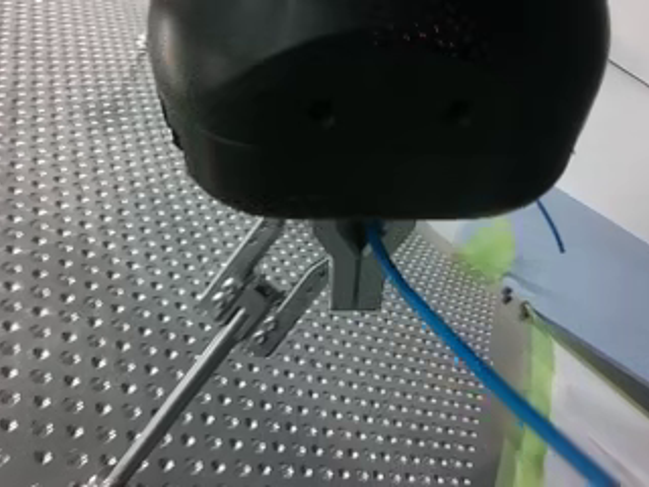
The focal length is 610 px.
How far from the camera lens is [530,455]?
507 mm

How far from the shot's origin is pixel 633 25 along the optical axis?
4.219 ft

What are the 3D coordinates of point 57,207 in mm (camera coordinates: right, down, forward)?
(-168, -22, 386)

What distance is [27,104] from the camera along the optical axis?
0.46 m

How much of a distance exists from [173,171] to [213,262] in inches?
4.39

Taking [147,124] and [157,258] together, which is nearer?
[157,258]

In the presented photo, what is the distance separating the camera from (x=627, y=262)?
3.660 feet

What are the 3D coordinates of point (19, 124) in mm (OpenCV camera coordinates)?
(-214, -83, 433)

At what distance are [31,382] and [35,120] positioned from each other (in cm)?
24.3

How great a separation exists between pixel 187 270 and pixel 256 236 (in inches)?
8.79

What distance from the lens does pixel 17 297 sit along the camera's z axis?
0.31 meters

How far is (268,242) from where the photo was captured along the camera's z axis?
20.6 cm

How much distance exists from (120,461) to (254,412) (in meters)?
0.11

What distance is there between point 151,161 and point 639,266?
945 millimetres

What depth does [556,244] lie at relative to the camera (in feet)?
3.42

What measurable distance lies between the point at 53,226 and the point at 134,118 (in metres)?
0.21

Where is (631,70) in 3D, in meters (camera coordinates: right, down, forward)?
(0.636, -0.359, 1.308)

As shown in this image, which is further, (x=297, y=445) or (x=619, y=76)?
(x=619, y=76)

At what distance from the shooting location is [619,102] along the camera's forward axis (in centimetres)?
132.9

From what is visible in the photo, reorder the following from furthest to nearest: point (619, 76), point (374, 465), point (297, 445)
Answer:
point (619, 76) > point (374, 465) > point (297, 445)

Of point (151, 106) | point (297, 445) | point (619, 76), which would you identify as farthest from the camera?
point (619, 76)

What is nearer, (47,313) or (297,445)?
(47,313)

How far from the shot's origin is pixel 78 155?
0.45 m
